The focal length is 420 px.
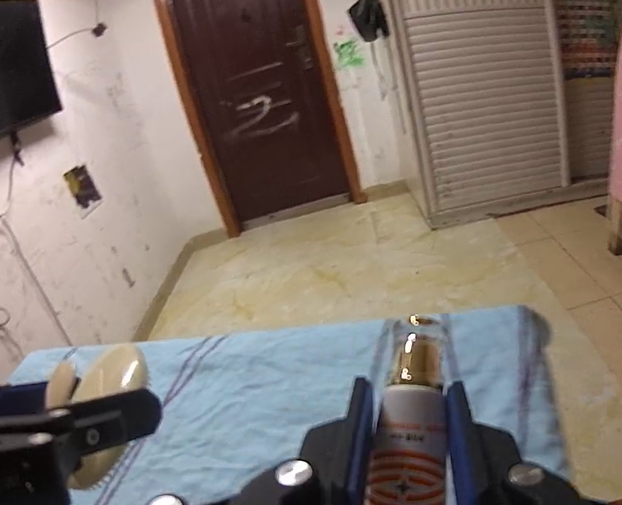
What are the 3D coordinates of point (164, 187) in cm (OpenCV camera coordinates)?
(-95.9, -42.6, 260.0)

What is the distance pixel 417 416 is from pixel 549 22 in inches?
81.40

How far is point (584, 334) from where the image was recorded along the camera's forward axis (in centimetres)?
112.1

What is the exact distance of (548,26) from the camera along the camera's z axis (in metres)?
1.520

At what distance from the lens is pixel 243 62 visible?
2.318 m

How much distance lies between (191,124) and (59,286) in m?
1.343

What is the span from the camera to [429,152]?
1.853 meters

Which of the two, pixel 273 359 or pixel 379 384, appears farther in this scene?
pixel 273 359

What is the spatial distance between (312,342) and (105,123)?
7.120 ft

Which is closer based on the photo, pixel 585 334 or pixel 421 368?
pixel 421 368

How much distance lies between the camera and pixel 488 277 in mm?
1552

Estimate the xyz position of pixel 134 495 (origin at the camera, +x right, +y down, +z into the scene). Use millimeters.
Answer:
(-127, 153, 230)

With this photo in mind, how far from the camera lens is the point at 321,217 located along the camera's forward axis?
256.5 cm

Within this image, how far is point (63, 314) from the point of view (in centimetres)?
142.5

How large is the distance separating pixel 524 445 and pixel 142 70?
268.8 centimetres

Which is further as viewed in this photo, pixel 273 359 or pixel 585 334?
pixel 585 334

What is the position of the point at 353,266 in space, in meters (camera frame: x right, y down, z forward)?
(0.196, 0.063, 1.942)

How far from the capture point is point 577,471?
0.755 m

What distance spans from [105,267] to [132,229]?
0.365m

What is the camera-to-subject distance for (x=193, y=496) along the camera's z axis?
219 mm

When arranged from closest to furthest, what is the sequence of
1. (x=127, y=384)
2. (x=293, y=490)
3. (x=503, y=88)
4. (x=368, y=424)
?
(x=293, y=490), (x=368, y=424), (x=127, y=384), (x=503, y=88)

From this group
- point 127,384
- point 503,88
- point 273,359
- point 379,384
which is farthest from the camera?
point 503,88

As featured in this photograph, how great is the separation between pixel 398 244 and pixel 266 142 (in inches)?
42.60
